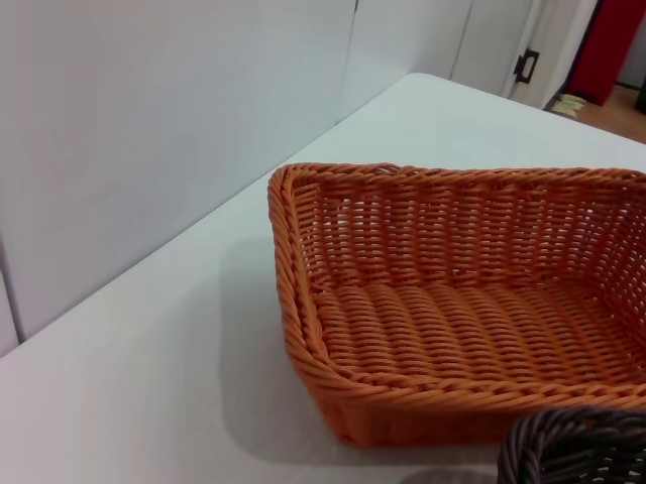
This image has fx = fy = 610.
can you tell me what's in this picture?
an empty orange-brown woven basket sits on a white surface next to a pale wall or panel, with part of a dark woven basket in the bottom right corner.
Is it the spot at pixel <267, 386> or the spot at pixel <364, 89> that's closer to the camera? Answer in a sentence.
Depth-wise, of the spot at pixel <267, 386> and the spot at pixel <364, 89>, the nearer is the spot at pixel <267, 386>.
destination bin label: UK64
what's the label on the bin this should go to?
the destination bin label is UK64.
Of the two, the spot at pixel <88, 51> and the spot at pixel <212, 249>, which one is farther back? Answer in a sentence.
Between the spot at pixel <88, 51> and the spot at pixel <212, 249>, the object deeper in the scene is the spot at pixel <212, 249>.
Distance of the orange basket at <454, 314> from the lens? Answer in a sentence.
The camera's distance to the orange basket at <454, 314> comes out to 44.4 cm.
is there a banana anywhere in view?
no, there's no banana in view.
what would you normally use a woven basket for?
it's normally used for holding or storing things.
